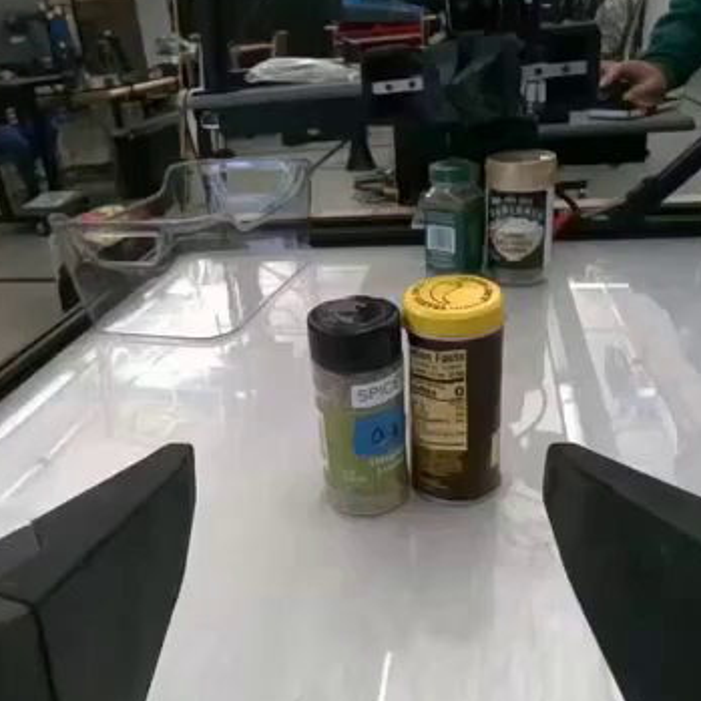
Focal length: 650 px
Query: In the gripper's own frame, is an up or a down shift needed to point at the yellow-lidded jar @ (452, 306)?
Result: down
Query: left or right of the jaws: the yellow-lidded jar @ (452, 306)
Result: right
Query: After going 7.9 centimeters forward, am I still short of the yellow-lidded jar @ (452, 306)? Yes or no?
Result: yes
